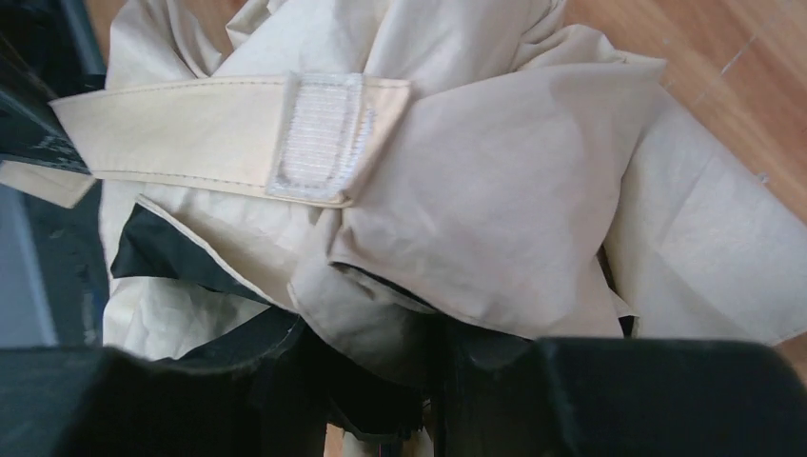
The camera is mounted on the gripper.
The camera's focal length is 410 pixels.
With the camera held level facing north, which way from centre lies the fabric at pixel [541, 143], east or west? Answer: east
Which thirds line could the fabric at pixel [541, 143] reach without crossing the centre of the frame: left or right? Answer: right
